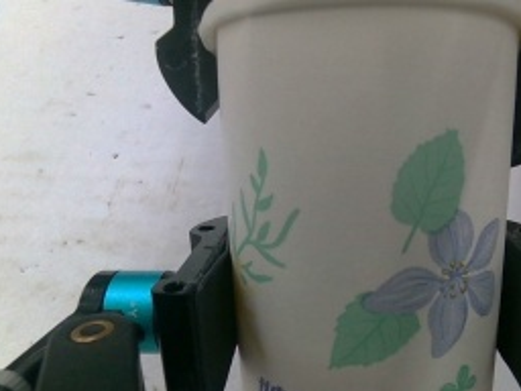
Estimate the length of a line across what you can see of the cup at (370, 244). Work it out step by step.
Physical size ≈ 4.5 cm
Opposite edges: (230, 244), (503, 244)
Size in the image = 503 − 230 = 273 px
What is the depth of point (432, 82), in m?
0.059
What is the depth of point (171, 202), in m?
0.200
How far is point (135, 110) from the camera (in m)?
0.224
